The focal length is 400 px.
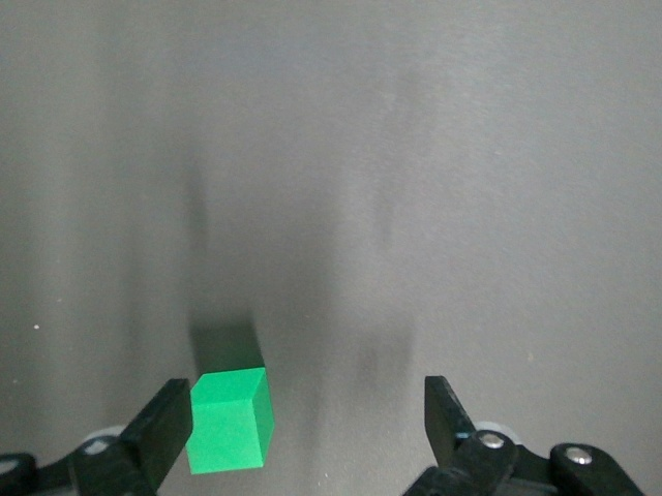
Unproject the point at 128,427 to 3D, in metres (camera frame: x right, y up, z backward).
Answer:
(-0.061, -0.052, -0.117)

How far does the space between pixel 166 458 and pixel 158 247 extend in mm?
109

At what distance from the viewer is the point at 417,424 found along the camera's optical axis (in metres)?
0.218

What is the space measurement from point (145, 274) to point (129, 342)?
3.9 cm

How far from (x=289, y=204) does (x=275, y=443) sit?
13.2cm

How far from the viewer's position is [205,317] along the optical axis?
210 millimetres

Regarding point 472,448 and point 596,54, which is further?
point 596,54

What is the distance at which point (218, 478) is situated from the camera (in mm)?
225

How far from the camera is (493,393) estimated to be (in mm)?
214

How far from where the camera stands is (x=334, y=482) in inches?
8.82

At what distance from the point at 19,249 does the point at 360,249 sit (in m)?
0.177

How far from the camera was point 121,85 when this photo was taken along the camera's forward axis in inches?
7.58

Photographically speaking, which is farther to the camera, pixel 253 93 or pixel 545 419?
pixel 545 419

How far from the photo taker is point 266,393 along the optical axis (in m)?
0.210

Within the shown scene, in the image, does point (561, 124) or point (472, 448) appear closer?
point (472, 448)

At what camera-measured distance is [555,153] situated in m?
0.195

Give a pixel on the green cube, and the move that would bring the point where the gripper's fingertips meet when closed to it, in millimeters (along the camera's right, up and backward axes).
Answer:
(230, 422), offset (-38, -16, -20)

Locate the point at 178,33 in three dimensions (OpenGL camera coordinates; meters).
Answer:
(-0.074, 0.104, -0.189)
